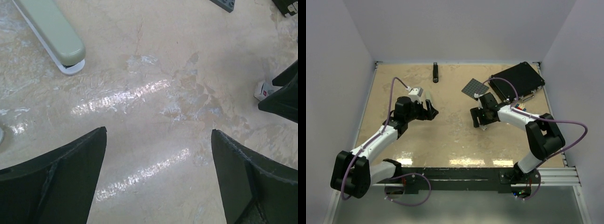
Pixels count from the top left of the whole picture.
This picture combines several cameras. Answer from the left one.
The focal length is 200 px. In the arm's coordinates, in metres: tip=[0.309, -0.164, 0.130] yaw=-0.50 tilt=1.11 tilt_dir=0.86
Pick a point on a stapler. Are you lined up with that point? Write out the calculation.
Stapler: at (46, 21)
Where the gripper would land if lowered straight down: (123, 139)
Gap right in the image ≈ -0.092 m
Gap up in the image ≈ 0.107 m
Image right, in the arm's axes = (cos(yaw), sin(yaw)) = (cos(-0.50), sin(-0.50)) = (0.878, -0.479)
Image up, in the arm's axes = (-sin(yaw), cos(yaw)) = (0.479, 0.878)
Move = gap right × image right + gap up × image up = -0.092 × (0.878, -0.479) + 0.107 × (0.479, 0.878) = (-0.030, 0.138) m
Target = tip + move = (0.309, -0.164) + (-0.030, 0.138) = (0.279, -0.026) m
Distance to move = √((-0.030)² + 0.138²) = 0.141 m
Lined up (within 0.02 m)? 0.141 ≥ 0.02, so no
